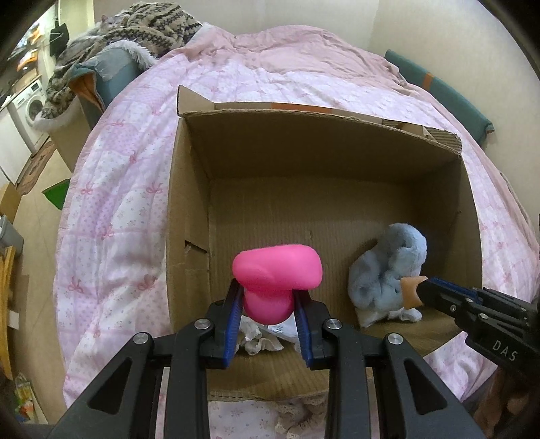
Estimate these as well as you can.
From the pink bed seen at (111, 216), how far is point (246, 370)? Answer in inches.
10 inches
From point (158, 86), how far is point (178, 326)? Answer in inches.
19 inches
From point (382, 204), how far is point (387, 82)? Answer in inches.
42 inches
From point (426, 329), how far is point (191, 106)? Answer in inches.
12 inches
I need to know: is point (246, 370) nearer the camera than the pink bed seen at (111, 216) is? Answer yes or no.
yes
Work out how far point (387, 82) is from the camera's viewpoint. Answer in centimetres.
77 centimetres
